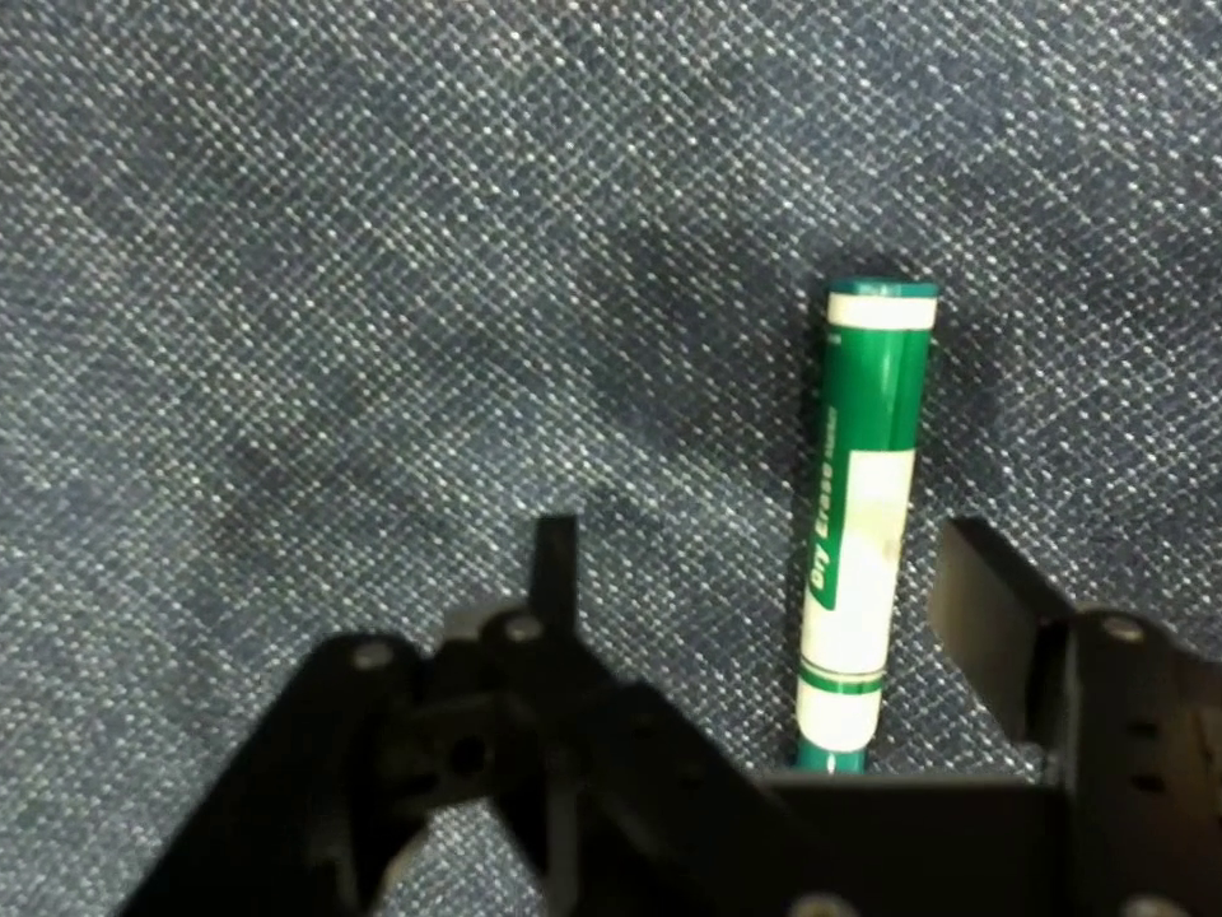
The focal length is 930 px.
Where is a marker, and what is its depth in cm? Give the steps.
Location: (868, 510)
Opposite edges: (814, 519), (903, 531)
Size in the image = √((903 - 814)² + (531 - 519)²) = 90 px
Actual size ≈ 1.8 cm
Distance from the camera = focal length · actual size / size in the image = 930 · 1.8 / 90 = 18.6 cm
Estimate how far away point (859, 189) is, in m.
0.182
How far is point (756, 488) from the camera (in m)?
0.199
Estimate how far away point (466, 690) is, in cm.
11.7
